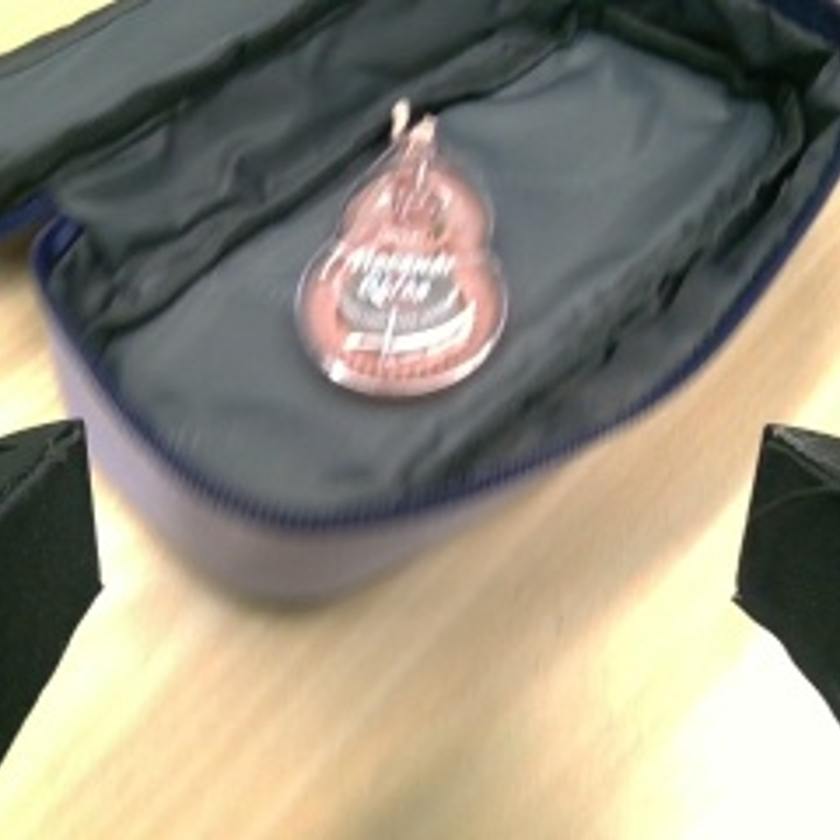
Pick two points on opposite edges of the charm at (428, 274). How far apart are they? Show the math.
True size ≈ 5.1 cm
Endpoints: (342, 227), (501, 315)
Size in the image = √((501 − 342)² + (315 − 227)²) = 182 px
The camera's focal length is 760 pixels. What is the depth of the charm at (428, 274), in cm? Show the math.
Distance = focal length × true size ÷ size in the image = 760 × 5.1 ÷ 182 = 21.3 cm
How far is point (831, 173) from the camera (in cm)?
17.0
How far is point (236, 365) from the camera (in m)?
0.196
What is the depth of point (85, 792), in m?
0.154
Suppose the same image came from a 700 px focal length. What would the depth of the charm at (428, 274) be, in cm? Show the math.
Distance = focal length × true size ÷ size in the image = 700 × 5.1 ÷ 182 = 19.6 cm
